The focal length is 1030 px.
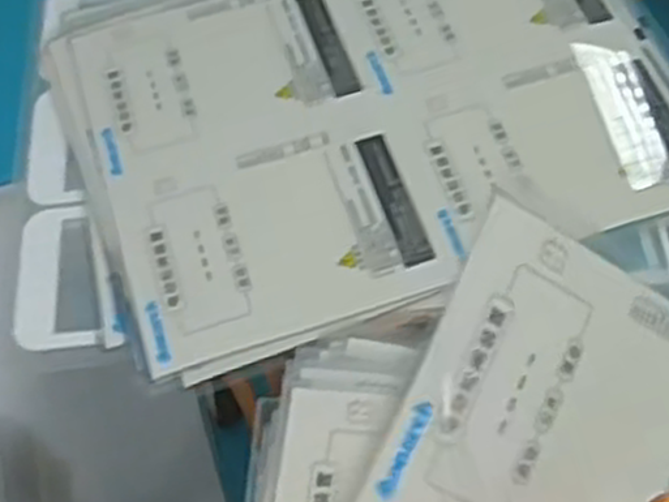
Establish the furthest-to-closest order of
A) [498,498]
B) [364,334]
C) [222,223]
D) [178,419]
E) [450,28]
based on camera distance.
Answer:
[178,419] > [450,28] > [222,223] > [364,334] > [498,498]

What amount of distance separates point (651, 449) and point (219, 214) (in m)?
0.31

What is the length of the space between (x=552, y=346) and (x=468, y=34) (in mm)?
337

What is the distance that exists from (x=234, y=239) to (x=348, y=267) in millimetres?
75

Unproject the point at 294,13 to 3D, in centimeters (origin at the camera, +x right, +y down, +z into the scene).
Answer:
(-2.9, -16.9, 73.0)

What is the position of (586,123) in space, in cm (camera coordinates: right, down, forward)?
(16.7, -8.5, 67.4)

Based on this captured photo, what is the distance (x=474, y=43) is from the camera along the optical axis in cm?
70.4

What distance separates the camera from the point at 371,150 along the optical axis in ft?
2.18

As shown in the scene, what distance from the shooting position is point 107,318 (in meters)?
0.63

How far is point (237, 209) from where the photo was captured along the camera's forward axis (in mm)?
651

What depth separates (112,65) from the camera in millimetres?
721

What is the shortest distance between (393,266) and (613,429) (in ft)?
0.68

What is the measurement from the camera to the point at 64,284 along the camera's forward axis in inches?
25.32

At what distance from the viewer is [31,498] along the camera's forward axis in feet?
3.22

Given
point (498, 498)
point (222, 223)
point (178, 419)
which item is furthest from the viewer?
point (178, 419)

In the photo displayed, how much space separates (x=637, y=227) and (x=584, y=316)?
0.675 ft

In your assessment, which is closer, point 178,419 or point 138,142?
point 138,142

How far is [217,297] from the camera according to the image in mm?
622

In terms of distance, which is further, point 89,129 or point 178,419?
point 178,419

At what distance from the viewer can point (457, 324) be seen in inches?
16.28

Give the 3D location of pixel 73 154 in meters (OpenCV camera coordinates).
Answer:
(-0.173, -0.065, 0.690)

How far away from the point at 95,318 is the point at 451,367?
289mm

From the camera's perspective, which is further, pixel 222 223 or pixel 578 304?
pixel 222 223
